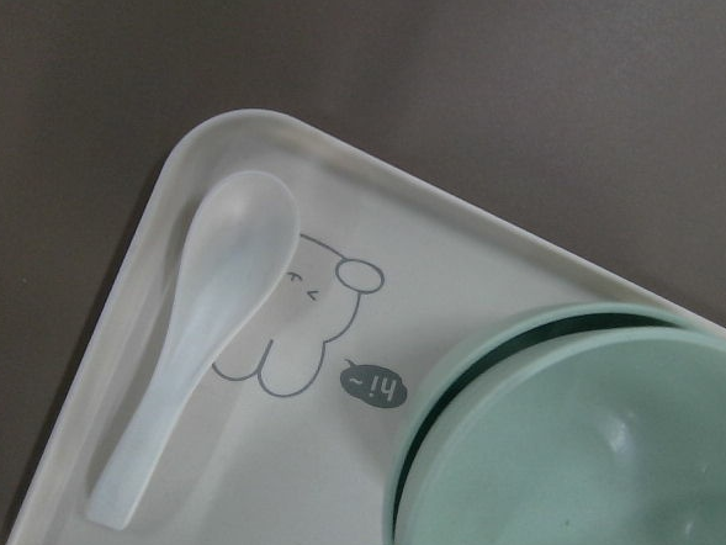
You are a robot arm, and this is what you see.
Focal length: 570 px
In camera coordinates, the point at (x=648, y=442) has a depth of 7.6 in.
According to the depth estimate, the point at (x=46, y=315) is 8.2 in from the camera.
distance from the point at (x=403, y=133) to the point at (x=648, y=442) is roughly 5.5 in
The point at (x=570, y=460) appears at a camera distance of 7.7 in.
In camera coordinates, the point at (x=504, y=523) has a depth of 7.6 in.
